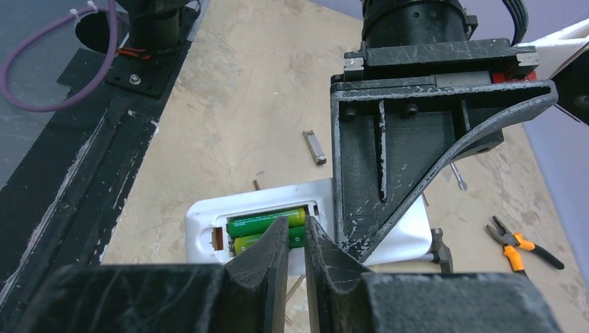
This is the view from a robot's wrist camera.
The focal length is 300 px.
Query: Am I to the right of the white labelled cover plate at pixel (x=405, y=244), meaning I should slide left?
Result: no
